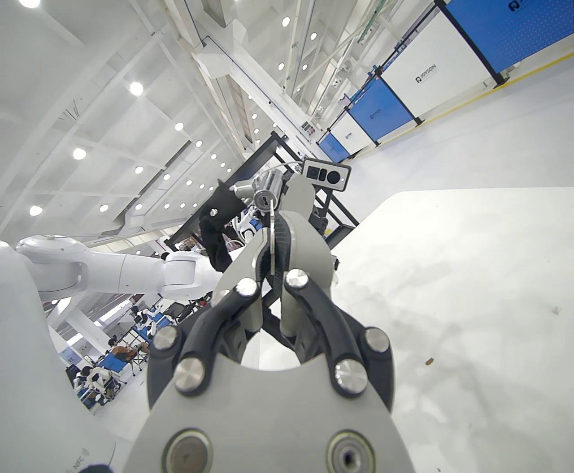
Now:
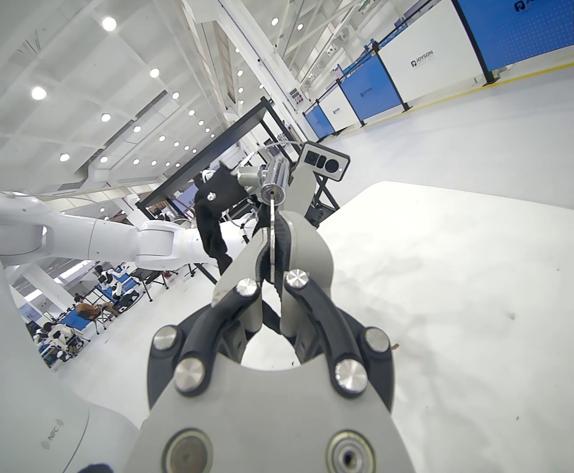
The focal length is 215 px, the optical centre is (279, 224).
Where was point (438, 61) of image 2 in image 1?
[443, 73]
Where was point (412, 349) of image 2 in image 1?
[448, 361]
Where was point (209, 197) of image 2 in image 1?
[211, 213]
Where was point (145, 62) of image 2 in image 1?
[170, 118]
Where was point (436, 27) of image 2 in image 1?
[434, 42]
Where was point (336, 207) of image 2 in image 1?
[356, 223]
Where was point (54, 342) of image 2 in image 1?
[92, 386]
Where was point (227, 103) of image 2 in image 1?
[244, 144]
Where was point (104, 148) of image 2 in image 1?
[139, 197]
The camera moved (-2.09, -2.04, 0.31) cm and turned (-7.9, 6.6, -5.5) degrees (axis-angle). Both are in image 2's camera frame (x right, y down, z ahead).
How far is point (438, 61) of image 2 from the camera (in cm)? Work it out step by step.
Same point in image 1: (443, 73)
Lens distortion: too large to triangulate
Depth by eye: about 279.3 cm
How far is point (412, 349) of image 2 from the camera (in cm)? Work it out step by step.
Same point in image 1: (448, 361)
Lens distortion: too large to triangulate
Depth by eye: about 25.6 cm
